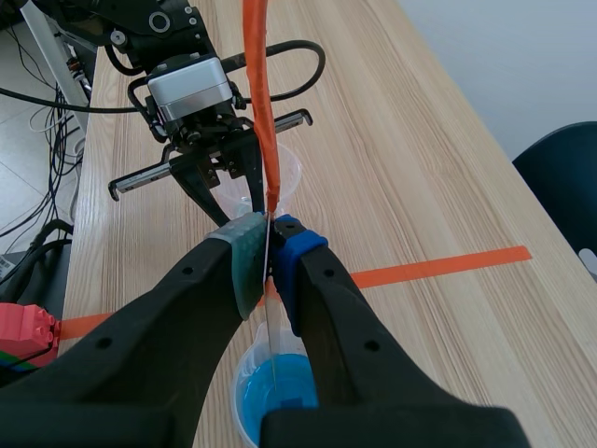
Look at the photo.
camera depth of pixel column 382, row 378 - 6.0 cm.
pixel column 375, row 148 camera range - 54.0 cm.
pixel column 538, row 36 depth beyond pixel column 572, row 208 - 35.3 cm.
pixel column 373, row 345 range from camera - 6.8 cm.
